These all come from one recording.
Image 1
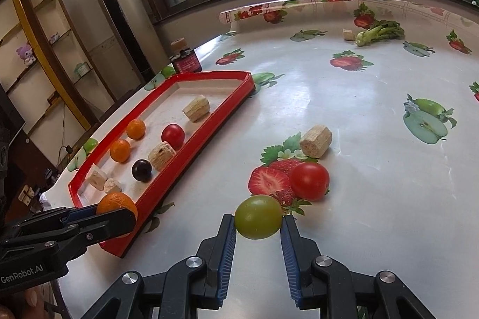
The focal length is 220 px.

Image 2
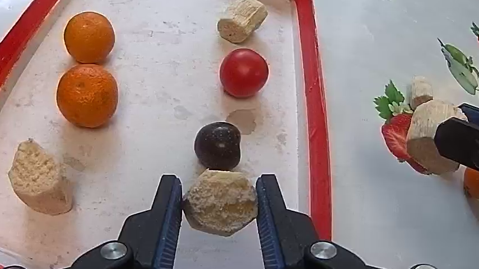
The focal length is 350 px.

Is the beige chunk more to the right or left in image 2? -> left
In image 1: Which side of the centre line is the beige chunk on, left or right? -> right
